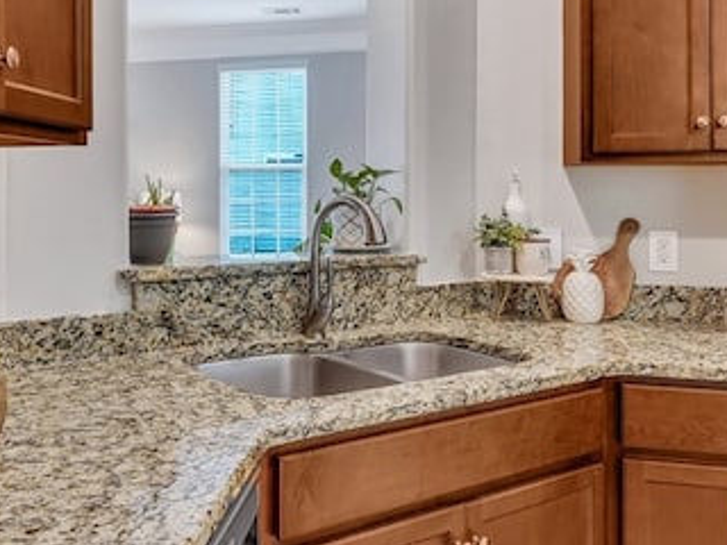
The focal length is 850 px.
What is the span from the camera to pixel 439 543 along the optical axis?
175cm

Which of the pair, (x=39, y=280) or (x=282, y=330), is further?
(x=282, y=330)

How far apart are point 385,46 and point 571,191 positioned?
28.1 inches

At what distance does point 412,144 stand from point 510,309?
573mm

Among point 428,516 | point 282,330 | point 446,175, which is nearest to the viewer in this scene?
point 428,516

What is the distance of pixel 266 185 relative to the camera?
7487 mm

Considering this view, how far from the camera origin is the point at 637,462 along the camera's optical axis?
208 cm

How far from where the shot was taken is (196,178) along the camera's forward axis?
7.54m

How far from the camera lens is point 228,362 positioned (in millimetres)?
2015

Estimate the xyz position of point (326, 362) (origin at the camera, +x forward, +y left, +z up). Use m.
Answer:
(2.15, 0.10, -0.22)

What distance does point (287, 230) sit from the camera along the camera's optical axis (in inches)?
295

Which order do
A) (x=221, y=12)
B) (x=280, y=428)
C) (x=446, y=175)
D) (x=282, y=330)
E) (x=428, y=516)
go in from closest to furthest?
1. (x=280, y=428)
2. (x=428, y=516)
3. (x=282, y=330)
4. (x=446, y=175)
5. (x=221, y=12)

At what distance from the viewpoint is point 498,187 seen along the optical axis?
2.69 metres

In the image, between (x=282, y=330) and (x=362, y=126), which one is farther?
(x=362, y=126)

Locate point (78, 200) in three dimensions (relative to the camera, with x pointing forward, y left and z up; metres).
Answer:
(1.84, 0.64, 0.16)

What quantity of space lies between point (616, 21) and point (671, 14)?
0.13 metres

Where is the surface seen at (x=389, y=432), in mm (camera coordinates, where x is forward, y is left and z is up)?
(1640, -43, -295)

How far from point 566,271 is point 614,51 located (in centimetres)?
63

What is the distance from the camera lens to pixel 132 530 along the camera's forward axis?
0.98 m

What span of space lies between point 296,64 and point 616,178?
5080 millimetres

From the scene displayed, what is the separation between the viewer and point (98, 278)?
1894 mm

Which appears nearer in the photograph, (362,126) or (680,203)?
(680,203)

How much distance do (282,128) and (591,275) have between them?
523cm
